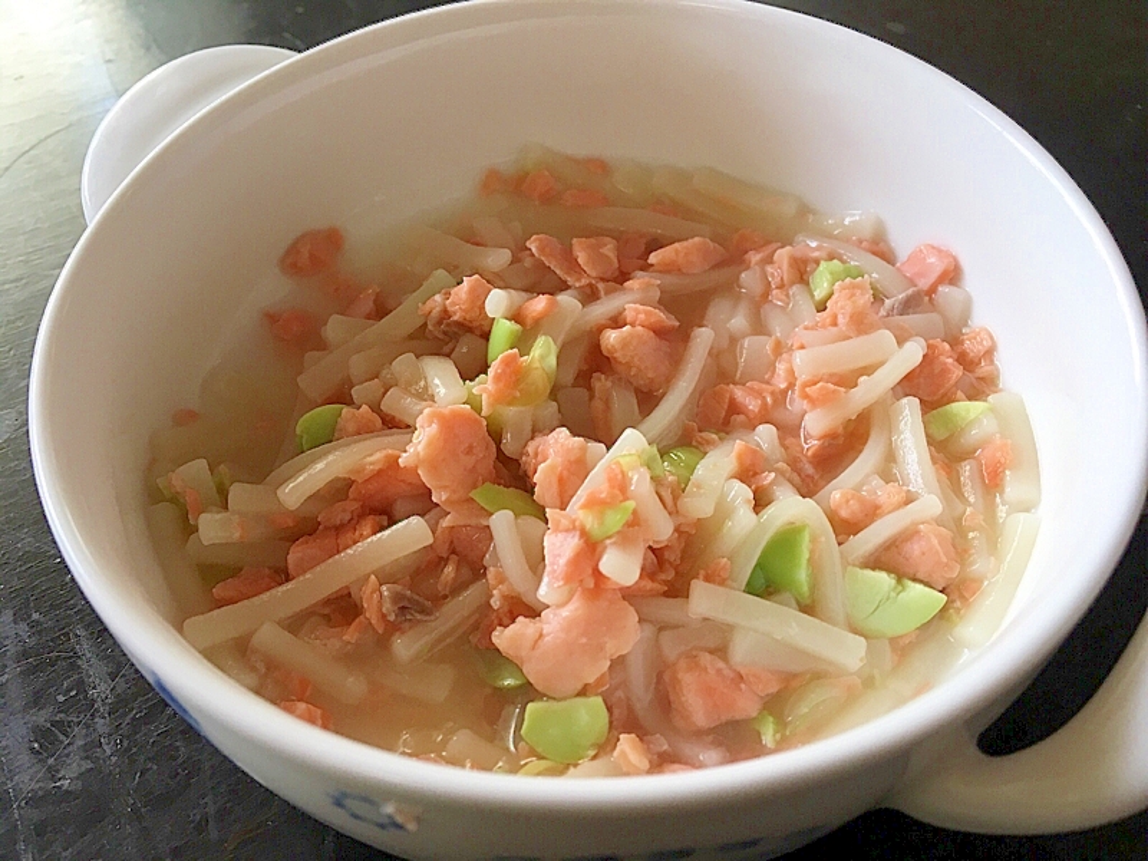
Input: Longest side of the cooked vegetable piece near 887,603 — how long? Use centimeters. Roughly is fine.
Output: 1 centimeter
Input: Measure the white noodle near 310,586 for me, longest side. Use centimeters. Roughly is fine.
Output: 3 centimeters
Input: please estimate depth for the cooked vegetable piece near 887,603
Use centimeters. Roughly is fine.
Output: 19 centimeters
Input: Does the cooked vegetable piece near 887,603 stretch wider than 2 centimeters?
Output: no
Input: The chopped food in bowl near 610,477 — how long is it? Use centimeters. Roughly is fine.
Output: 10 centimeters
